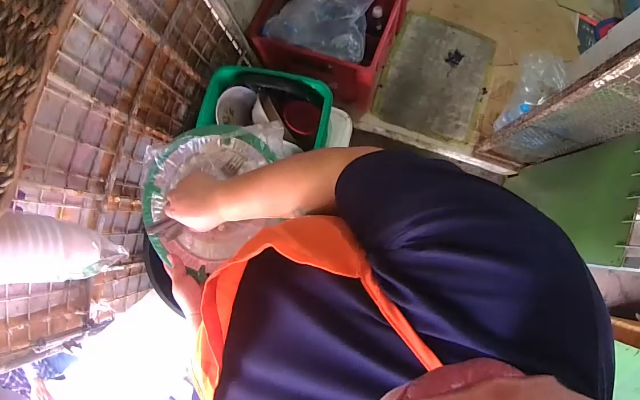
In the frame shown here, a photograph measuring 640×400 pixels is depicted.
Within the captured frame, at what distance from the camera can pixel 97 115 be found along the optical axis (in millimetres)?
486

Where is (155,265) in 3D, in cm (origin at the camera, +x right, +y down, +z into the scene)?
(-34.8, 14.3, 67.5)

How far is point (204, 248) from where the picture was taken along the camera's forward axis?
0.545 m

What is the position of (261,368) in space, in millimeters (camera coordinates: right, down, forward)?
(-49, 127, 244)

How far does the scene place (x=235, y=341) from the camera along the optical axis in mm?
290

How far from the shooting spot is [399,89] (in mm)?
1191

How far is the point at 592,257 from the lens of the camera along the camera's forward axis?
581mm

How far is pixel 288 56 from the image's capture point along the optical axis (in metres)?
0.966

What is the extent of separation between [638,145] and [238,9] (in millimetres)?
1040

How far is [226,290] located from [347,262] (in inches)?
5.02

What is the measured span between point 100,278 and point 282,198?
457 millimetres

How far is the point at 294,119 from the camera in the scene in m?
0.726

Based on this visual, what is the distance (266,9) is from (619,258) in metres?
1.146

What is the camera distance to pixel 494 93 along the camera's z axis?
3.806ft

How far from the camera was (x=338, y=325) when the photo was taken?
0.745 ft

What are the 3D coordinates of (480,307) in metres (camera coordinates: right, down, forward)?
(0.083, 0.060, 0.169)
